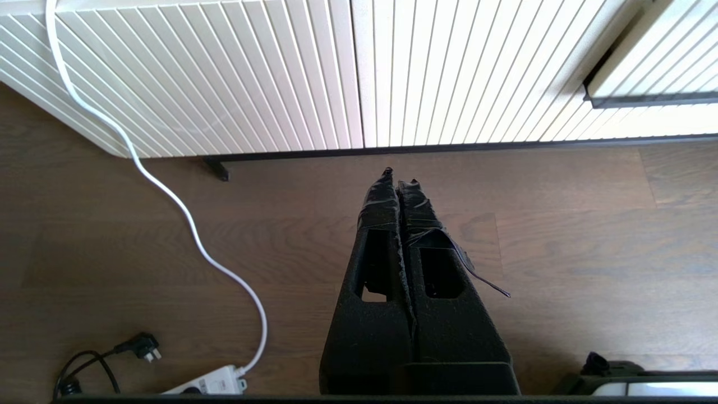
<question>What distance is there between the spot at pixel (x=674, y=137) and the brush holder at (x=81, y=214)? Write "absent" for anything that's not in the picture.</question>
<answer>absent</answer>
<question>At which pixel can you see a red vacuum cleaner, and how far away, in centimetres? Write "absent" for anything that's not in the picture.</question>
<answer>absent</answer>
<question>Which lies at the greater depth: the spot at pixel (x=249, y=44) or the spot at pixel (x=514, y=251)?</question>
<answer>The spot at pixel (x=514, y=251)</answer>
<question>How far is the power strip at (x=207, y=384) from where the picture was taken? Write "absent" for anything that's not in the picture.</question>
<answer>61.4 cm</answer>
<question>What depth would a depth sensor at the camera report for the ribbed panel at (x=252, y=73)? Write "absent" for anything that's not in the picture.</question>
<answer>46.1 cm</answer>
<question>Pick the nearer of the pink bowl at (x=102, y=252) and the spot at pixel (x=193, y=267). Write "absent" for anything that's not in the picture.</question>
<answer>absent</answer>
<question>How long would a straight line from the spot at pixel (x=663, y=94) to the spot at pixel (x=528, y=372) be?</question>
<answer>47.3 cm</answer>
